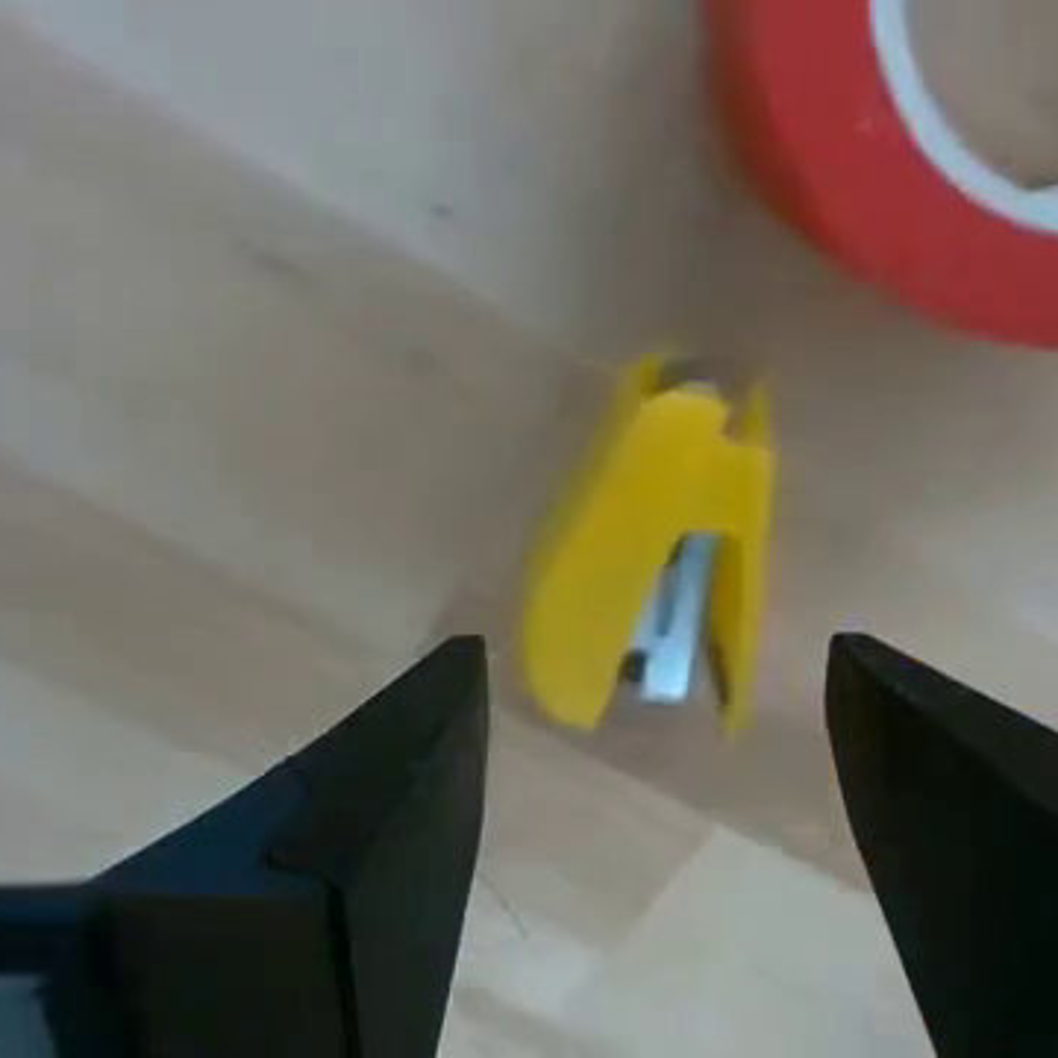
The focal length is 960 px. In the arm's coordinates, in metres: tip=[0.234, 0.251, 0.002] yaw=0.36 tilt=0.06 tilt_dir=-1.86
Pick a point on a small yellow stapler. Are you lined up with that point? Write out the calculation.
Small yellow stapler: at (659, 559)
Where the gripper would land: (681, 678)
Gap right in the picture: about -0.003 m
Gap up in the picture: about 0.017 m
Picture right, in the arm's axes = (cos(yaw), sin(yaw)) = (cos(0.36), sin(0.36)) = (0.936, 0.352)
Picture up, in the arm's axes = (-sin(yaw), cos(yaw)) = (-0.352, 0.936)
Move = gap right * picture right + gap up * picture up = -0.003 * (0.936, 0.352) + 0.017 * (-0.352, 0.936) = (-0.009, 0.015) m
Goal = tip + move = (0.234, 0.251) + (-0.009, 0.015) = (0.225, 0.266) m
Length of the move = sqrt((-0.009)^2 + 0.015^2) = 0.017 m
Lined up (within 0.02 m)? 0.017 < 0.02, so yes
